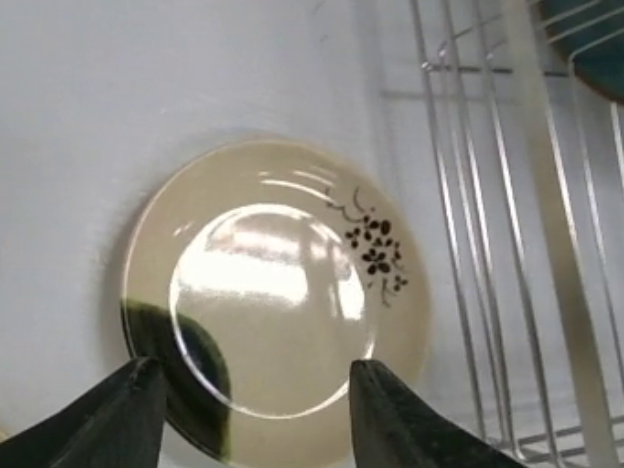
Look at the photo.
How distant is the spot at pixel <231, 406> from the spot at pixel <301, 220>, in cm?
Best guess: 9.4 cm.
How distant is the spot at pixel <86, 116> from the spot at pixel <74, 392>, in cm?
Best guess: 11.8 cm.
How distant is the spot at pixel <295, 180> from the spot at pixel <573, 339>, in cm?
Best guess: 14.4 cm.
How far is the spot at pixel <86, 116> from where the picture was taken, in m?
I'd estimate 0.310 m.
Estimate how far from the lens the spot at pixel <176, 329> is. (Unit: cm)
30.2 cm or so.
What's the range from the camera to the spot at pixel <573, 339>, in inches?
Somewhere near 10.7 in.
